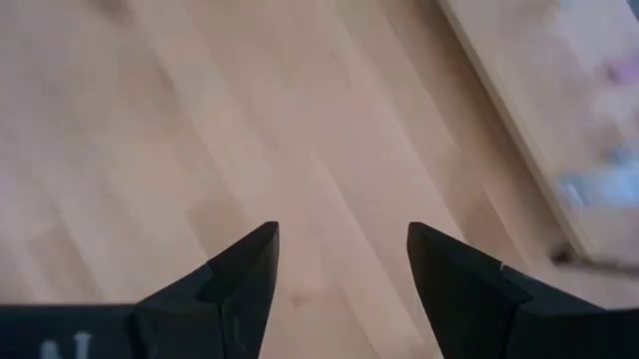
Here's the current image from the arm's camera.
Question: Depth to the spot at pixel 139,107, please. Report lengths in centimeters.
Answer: 31.1 cm, roughly.

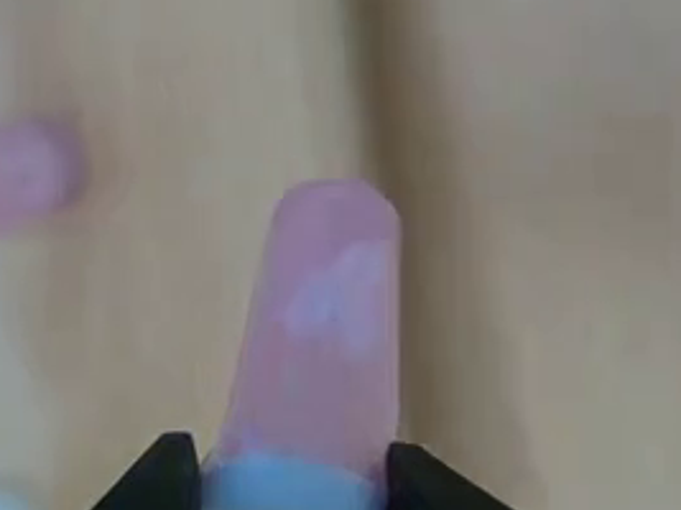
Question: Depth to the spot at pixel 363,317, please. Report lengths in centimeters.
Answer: 11.9 cm, roughly.

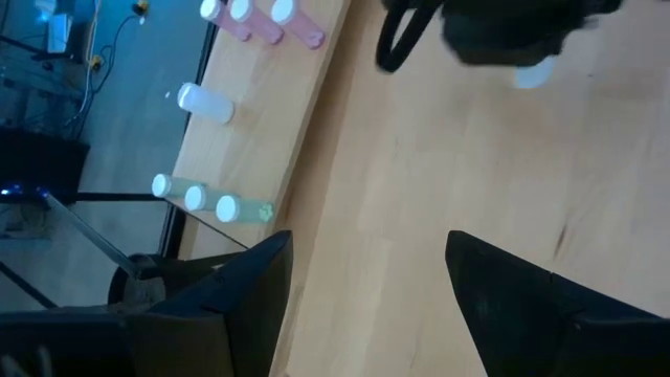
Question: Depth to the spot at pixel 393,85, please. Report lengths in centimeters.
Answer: 37.8 cm, roughly.

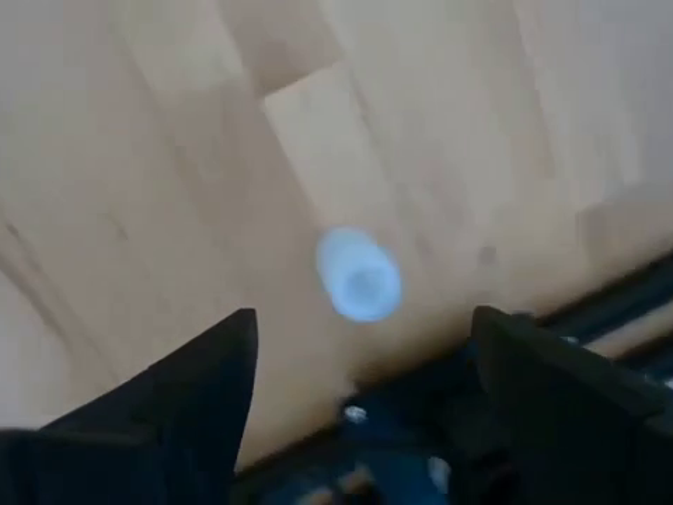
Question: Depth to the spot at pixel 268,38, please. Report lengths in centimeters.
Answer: 22.4 cm, roughly.

